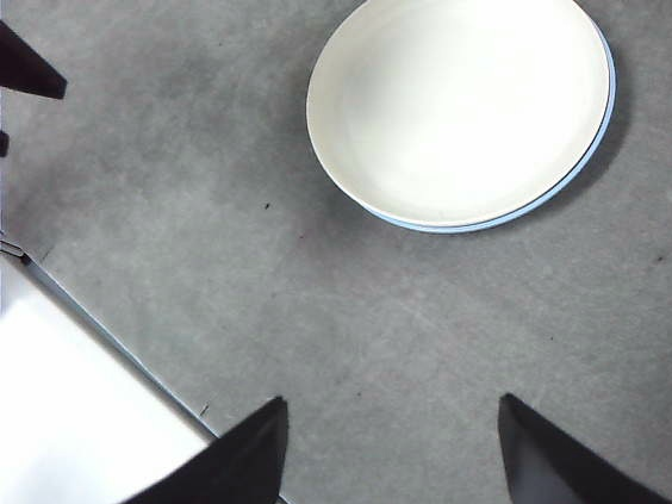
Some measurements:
fingertips to the blue plate at <596, 141> = Right by 4.9 in; up by 1.4 in; forward by 9.2 in
TCP to the white plate at <460, 109> along tool axis = 11.9 in
claw alignment to the white plate at <460, 109> = Right by 2.0 in; up by 2.0 in
